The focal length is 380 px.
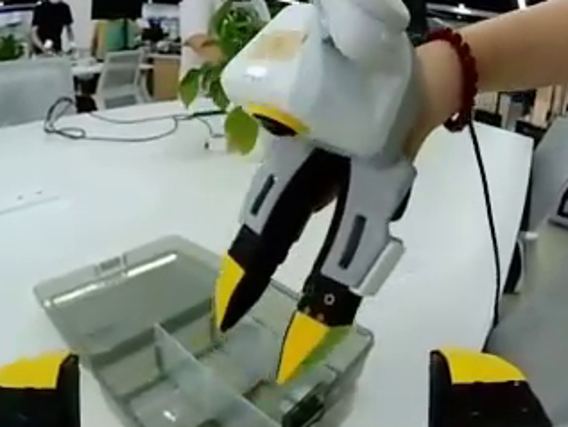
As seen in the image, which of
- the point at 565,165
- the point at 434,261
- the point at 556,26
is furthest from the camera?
the point at 565,165

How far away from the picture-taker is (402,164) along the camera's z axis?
0.543 feet

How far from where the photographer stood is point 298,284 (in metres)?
0.382

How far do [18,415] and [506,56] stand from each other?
0.252 metres

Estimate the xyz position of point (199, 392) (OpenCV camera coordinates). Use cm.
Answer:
(-5.2, 11.6, 22.1)

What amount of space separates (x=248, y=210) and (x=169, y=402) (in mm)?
146

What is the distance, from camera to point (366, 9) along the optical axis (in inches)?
4.53

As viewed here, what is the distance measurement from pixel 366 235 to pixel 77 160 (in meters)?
0.648

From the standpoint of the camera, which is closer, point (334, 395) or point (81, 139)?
point (334, 395)

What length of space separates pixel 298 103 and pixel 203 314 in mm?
195

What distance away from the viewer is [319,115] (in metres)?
0.138

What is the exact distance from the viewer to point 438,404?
0.286 ft

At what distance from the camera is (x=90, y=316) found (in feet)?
0.853

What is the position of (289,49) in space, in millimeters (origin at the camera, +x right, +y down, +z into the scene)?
(3, -61, 133)

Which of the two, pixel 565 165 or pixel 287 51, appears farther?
pixel 565 165

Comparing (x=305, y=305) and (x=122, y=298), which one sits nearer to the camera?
(x=305, y=305)

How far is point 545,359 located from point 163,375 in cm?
28.3

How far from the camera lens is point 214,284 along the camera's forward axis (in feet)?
1.058

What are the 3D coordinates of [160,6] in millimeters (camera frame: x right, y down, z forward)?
(-1877, -3209, 5012)

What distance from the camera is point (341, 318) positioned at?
17.5 centimetres

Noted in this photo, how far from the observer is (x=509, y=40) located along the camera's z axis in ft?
0.547

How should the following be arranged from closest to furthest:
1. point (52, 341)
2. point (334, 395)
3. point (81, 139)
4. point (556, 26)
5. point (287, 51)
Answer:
1. point (287, 51)
2. point (556, 26)
3. point (334, 395)
4. point (52, 341)
5. point (81, 139)

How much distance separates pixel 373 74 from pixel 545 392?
9.12 inches
